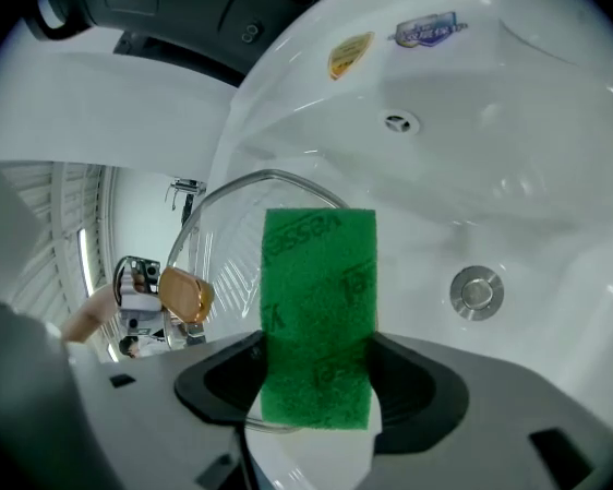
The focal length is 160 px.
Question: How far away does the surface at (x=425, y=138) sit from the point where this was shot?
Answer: 0.082 meters

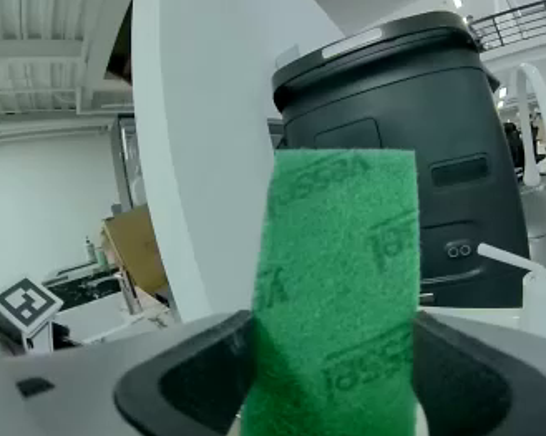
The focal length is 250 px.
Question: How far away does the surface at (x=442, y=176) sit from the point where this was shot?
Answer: 0.403 meters

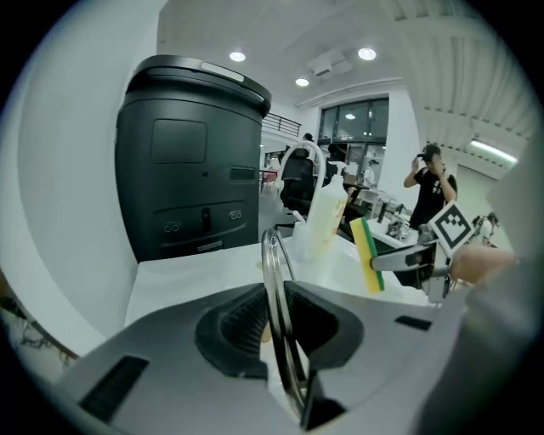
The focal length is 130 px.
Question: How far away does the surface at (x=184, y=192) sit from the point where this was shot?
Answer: 0.331 meters

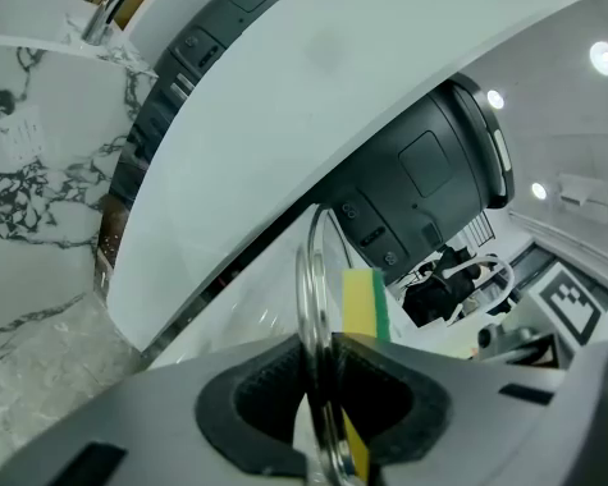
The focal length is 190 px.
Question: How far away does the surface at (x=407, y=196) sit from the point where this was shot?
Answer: 0.484 meters

